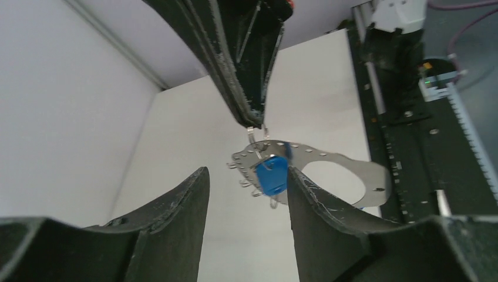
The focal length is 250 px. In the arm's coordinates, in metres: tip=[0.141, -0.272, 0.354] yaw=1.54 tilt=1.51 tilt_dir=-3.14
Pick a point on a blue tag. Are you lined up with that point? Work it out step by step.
Blue tag: pixel (272, 177)
Spot straight below the gripper: (261, 184)
Error right in the picture ≈ 0.008 m
Error up in the picture ≈ 0.003 m
Picture right, in the arm's axes = (cos(yaw), sin(yaw)) = (cos(1.54), sin(1.54)) = (0.031, 1.000)
Picture up, in the arm's axes = (-sin(yaw), cos(yaw)) = (-1.000, 0.031)
Move = error right × picture right + error up × picture up = 0.008 × (0.031, 1.000) + 0.003 × (-1.000, 0.031) = (-0.003, 0.008) m
Goal = tip + move = (0.141, -0.272) + (-0.003, 0.008) = (0.138, -0.264) m
Distance to move = √((-0.003)² + 0.008²) = 0.009 m
Lined up (within 0.02 m)? 0.009 < 0.02, so yes
